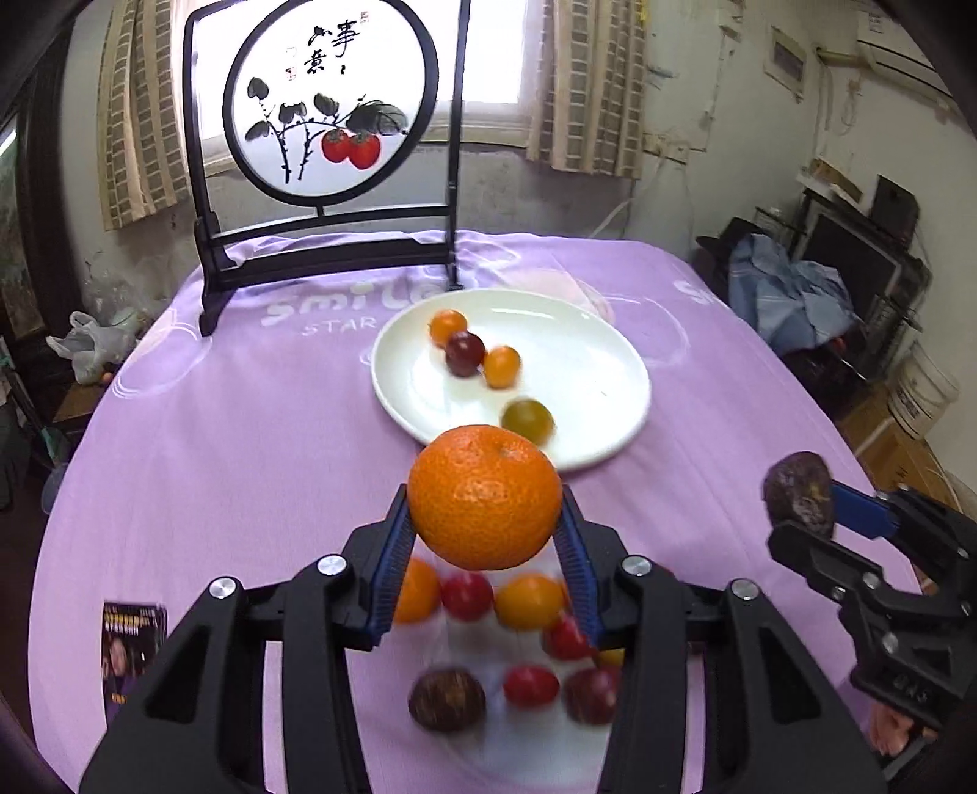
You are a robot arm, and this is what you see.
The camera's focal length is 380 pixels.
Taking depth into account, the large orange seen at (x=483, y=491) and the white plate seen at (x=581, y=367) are 304 mm apart.
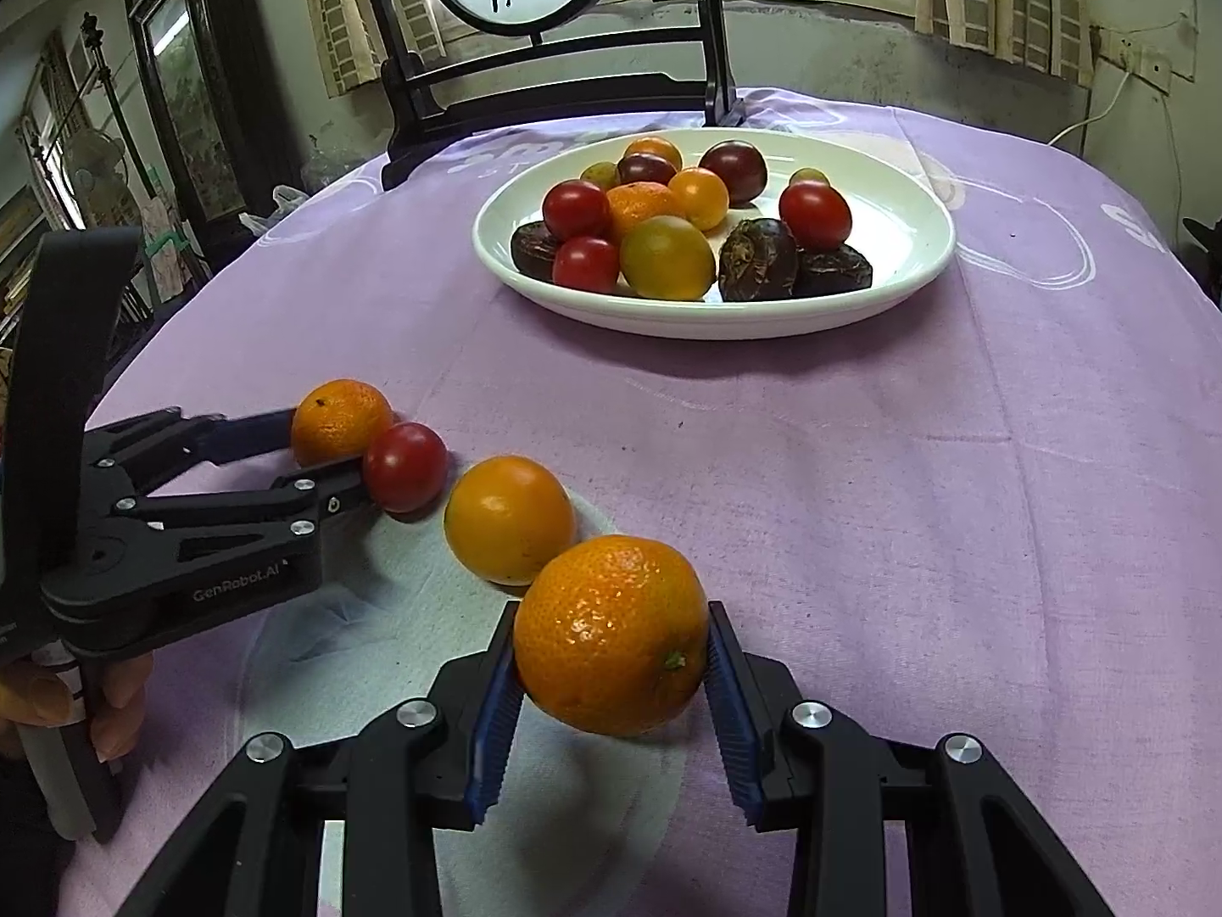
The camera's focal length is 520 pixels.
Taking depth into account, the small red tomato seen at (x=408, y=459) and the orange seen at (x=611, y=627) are 107 mm apart.
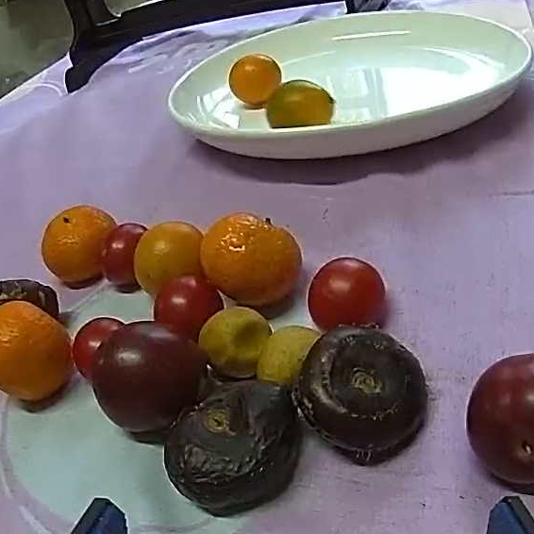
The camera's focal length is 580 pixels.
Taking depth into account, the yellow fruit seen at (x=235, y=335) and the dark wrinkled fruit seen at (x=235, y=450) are 51 mm apart.
